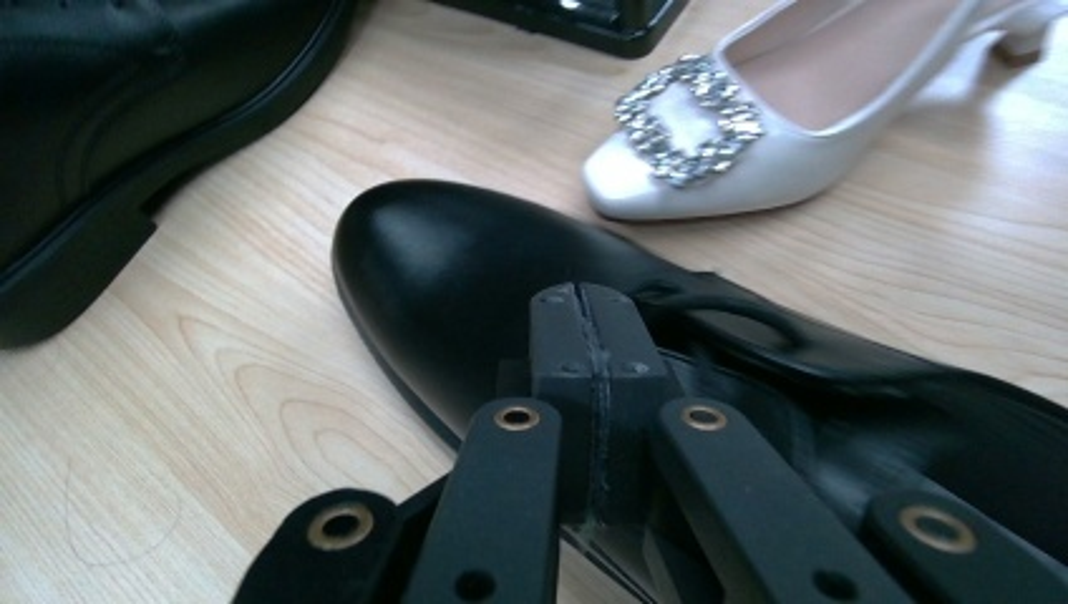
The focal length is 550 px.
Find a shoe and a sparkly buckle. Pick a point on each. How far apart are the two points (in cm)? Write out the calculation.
Shoe: pixel (149, 81), depth ≈ 24.5 cm
Sparkly buckle: pixel (681, 167), depth ≈ 19.9 cm
Offset across the image ≈ 23.3 cm
Depth offset = 24.5 - 19.9 = 4.6 cm
Distance = √(offset across the image² + depth offset²) = √(23.3² + 4.6²) = 23.7 cm
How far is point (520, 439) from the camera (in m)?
0.069
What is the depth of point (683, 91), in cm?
20.6
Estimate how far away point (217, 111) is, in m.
0.277
